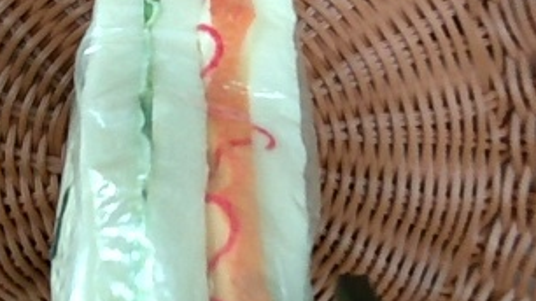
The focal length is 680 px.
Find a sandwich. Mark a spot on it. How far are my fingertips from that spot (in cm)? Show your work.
Where the fingertips would meet: at (155, 291), depth ≈ 16.3 cm
Sandwich: at (186, 223), depth ≈ 13.7 cm
Forward = object depth − fingertip depth = 13.7 − 16.3 = -2.6 cm
Right of the fingertips ≈ 0.8 cm
Down from the fingertips ≈ -2.2 cm
Distance = √(forward² + right² + down²) = √((-2.6)² + 0.8² + (-2.2)²) = 3.5 cm
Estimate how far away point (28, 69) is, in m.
0.224
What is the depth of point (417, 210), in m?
0.233
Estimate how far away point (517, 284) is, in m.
0.222
